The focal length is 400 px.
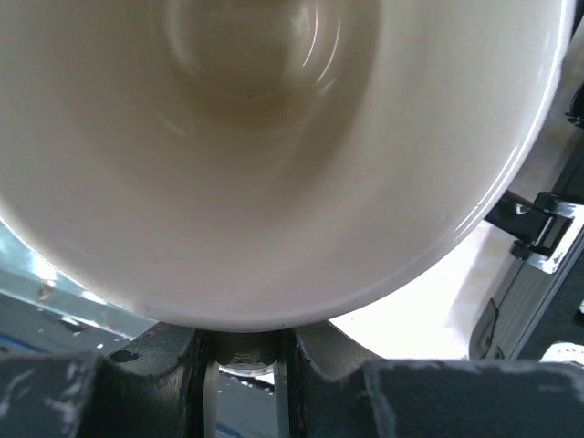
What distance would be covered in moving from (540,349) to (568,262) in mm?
51

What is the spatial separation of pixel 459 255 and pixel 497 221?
0.053 meters

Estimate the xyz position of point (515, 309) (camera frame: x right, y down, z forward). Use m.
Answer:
(0.122, 0.050, 0.225)

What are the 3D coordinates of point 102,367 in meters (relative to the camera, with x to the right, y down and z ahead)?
(-0.018, 0.014, 0.035)

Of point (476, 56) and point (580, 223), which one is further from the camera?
point (580, 223)

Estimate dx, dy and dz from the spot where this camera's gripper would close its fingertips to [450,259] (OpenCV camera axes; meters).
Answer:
(0.119, 0.005, 0.117)

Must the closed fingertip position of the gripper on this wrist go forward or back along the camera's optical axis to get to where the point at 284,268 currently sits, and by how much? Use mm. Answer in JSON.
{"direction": "back", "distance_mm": 64}

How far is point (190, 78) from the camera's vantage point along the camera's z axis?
164 mm

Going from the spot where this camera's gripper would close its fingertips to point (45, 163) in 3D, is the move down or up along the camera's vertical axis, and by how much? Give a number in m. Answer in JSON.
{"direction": "up", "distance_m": 0.032}

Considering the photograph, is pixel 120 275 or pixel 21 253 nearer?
pixel 120 275

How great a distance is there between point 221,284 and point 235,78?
0.117 meters

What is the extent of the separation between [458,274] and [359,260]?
213 mm

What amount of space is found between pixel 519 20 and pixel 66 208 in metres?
0.084

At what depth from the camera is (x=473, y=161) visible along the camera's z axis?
2.80 inches

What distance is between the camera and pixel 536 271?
0.712ft

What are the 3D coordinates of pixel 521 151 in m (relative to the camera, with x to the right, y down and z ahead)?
(0.037, -0.011, 0.066)

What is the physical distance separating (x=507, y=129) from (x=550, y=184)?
0.657 feet

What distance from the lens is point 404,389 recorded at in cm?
3.3

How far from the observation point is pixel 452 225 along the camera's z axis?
2.81 inches

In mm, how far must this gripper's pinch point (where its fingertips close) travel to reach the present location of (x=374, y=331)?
175

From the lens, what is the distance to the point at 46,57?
7.7cm

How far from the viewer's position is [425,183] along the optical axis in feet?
0.256

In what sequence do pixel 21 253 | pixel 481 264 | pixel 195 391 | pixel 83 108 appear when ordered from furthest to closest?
pixel 21 253, pixel 481 264, pixel 83 108, pixel 195 391

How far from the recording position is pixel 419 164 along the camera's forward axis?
8.1cm

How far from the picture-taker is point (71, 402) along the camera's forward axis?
0.030 metres

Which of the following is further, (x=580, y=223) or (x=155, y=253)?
(x=580, y=223)

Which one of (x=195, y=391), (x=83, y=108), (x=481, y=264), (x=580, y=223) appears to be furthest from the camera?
(x=481, y=264)
